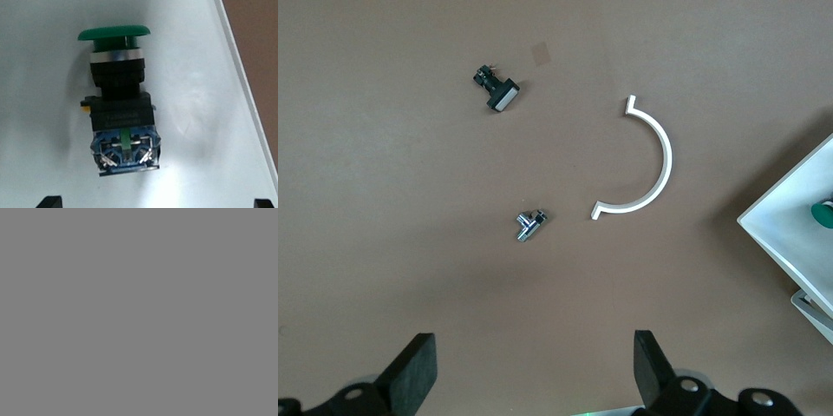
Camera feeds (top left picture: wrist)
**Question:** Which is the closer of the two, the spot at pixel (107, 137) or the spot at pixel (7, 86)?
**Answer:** The spot at pixel (107, 137).

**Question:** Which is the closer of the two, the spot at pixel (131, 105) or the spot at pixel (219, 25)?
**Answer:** The spot at pixel (131, 105).

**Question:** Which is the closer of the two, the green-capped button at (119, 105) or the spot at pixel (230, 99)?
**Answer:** The green-capped button at (119, 105).

